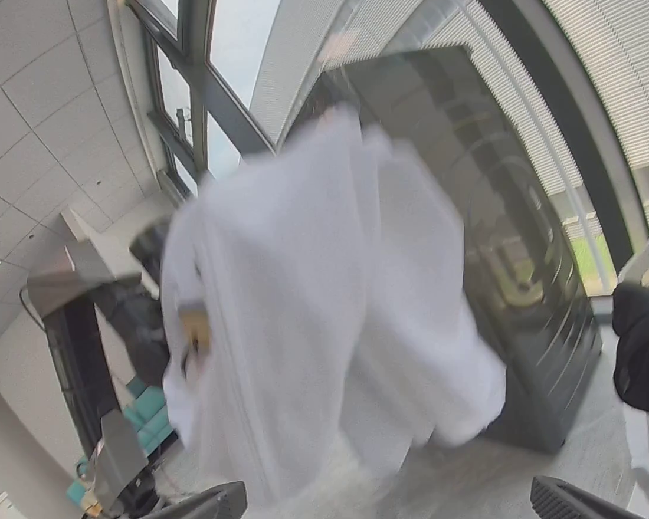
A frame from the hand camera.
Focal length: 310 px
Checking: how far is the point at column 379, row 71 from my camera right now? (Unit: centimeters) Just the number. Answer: 44.4
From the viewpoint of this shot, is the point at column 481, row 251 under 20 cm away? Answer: no
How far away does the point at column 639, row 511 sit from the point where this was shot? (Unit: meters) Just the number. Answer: 0.217
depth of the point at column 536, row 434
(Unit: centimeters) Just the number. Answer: 44.5
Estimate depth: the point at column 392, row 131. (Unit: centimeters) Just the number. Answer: 42.6
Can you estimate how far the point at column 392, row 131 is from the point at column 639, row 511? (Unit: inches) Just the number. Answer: 29.3
